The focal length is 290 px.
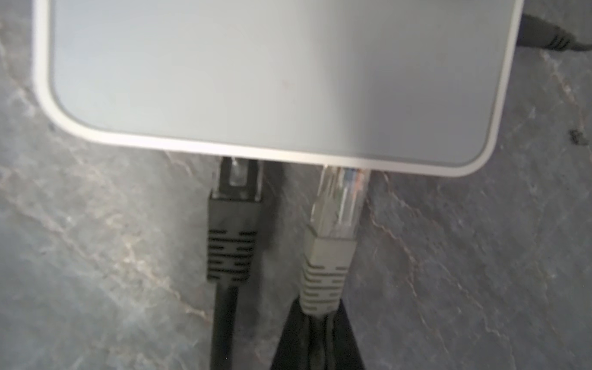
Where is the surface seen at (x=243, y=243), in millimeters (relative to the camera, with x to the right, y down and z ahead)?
(-14, 14, 82)

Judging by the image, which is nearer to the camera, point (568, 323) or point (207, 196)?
point (207, 196)

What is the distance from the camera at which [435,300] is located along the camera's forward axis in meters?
0.111

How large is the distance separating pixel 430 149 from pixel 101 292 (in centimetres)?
9.8

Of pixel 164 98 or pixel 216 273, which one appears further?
pixel 216 273

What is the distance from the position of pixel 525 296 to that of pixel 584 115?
0.234 ft

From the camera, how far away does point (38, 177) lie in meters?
0.079

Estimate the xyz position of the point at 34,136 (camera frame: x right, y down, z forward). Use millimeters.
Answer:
(-66, -12, 77)

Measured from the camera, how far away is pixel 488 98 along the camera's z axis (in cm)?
7.2

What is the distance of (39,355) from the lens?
9.1 centimetres

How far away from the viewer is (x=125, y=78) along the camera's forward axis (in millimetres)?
61

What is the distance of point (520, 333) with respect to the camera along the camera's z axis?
12.4 centimetres

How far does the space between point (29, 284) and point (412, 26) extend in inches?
4.62

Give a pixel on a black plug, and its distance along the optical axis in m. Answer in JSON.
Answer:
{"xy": [233, 214], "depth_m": 0.080}

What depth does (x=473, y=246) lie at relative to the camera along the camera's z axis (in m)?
0.109

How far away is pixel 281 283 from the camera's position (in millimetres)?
98

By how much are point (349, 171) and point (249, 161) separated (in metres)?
0.027
